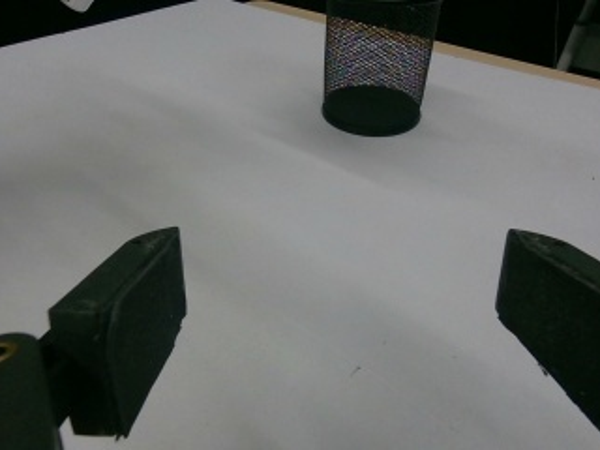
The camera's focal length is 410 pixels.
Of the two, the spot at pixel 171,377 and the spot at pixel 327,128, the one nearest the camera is the spot at pixel 171,377.
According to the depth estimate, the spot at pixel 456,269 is 21.8 centimeters from the camera.
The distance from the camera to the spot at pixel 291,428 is 15.8 centimeters.
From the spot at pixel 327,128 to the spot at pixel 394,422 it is 23.1 centimeters.
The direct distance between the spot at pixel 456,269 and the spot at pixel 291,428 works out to 12.0 centimeters.
